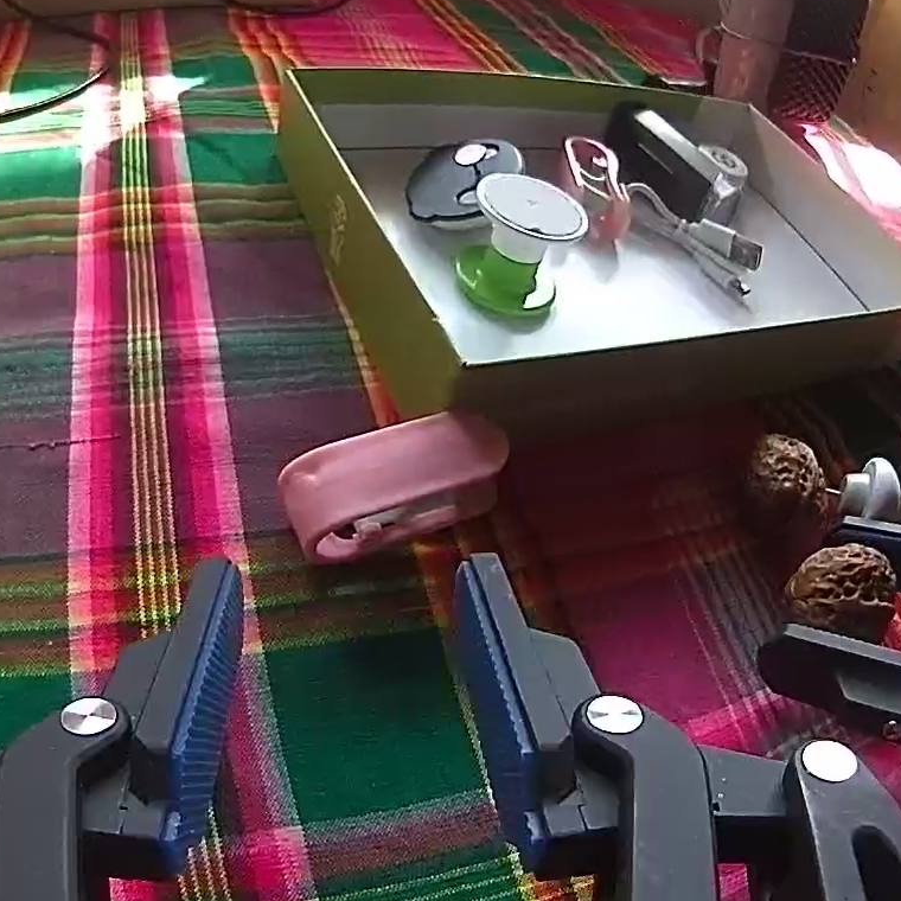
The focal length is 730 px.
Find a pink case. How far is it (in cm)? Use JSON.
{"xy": [394, 484], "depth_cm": 14.4}
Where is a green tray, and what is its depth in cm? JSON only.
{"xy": [689, 365], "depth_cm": 17.8}
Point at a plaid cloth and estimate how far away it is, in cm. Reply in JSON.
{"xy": [50, 414], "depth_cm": 17.0}
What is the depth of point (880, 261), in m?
0.253
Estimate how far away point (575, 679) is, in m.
0.085
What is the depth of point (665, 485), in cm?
18.2
